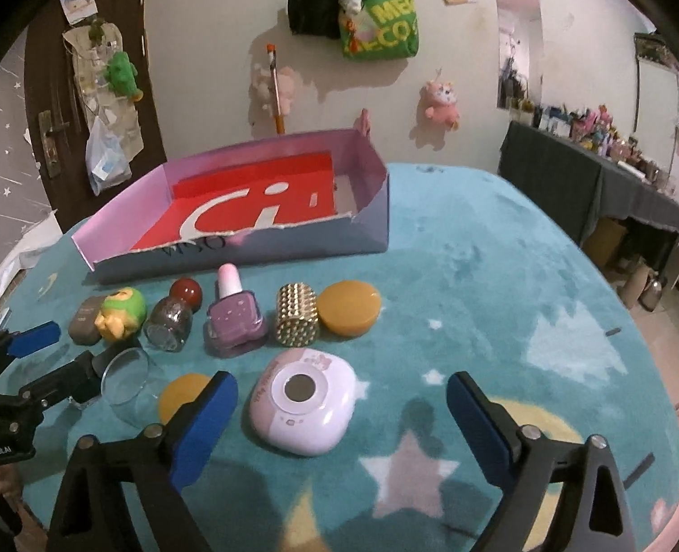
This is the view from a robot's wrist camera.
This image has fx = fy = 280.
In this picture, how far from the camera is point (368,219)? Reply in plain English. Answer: Point (368,219) sits 200 mm from the camera.
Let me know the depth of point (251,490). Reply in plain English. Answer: In this image, the depth of point (251,490) is roughly 92 mm.
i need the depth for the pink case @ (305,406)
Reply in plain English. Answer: The pink case @ (305,406) appears at a camera distance of 104 mm.
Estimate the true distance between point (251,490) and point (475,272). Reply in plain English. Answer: The distance of point (251,490) from point (475,272) is about 208 mm.
